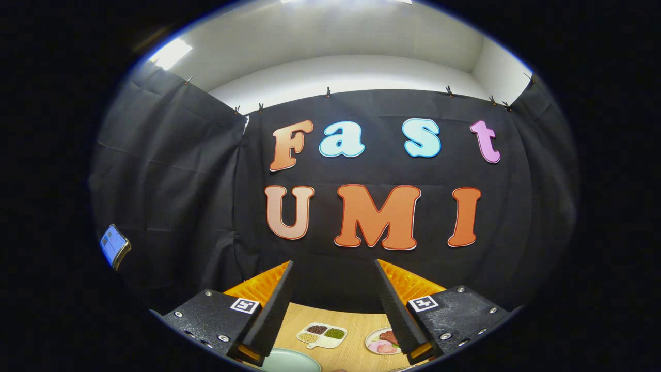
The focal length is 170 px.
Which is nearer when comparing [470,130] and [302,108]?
[470,130]

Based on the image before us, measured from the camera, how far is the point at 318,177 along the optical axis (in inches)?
32.10

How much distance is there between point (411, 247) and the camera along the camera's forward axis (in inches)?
24.98

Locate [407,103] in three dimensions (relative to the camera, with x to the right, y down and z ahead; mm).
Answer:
(399, -568, 751)

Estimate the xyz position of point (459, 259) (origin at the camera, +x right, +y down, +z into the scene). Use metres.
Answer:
(0.559, 0.347, 0.554)

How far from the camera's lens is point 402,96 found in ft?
2.521

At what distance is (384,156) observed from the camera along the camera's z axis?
2.400 ft

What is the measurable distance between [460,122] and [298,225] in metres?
1.061

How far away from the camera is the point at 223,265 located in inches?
30.67

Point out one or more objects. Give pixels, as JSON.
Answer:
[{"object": "wooden table", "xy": [356, 320]}, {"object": "pale green plate", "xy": [292, 360]}, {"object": "small round plate", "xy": [383, 342]}, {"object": "white divided dish", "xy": [321, 335]}, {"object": "phone", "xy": [114, 245]}]

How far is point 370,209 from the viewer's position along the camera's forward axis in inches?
28.00

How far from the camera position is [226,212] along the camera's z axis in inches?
34.48

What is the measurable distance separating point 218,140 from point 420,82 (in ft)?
4.580

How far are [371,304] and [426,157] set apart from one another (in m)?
0.840

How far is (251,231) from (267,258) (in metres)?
0.210

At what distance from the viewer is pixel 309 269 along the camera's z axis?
76.8 cm

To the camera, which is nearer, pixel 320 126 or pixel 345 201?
pixel 345 201

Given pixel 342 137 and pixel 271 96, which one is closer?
pixel 342 137
